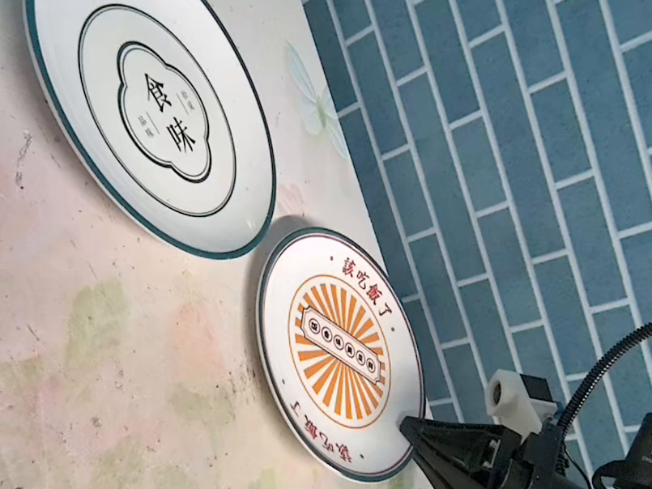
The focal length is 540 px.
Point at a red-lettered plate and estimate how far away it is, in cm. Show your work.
Location: (339, 346)
Opposite edges: (292, 234), (388, 477)
Span in the image = √((388 − 292)² + (477 − 234)²) = 261 px
Actual span ≈ 19.2 cm
Distance = focal length × actual span / span in the image = 540 × 19.2 / 261 = 39.7 cm
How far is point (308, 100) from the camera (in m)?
0.507
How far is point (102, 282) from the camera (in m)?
0.258
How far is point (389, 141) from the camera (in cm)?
62.4
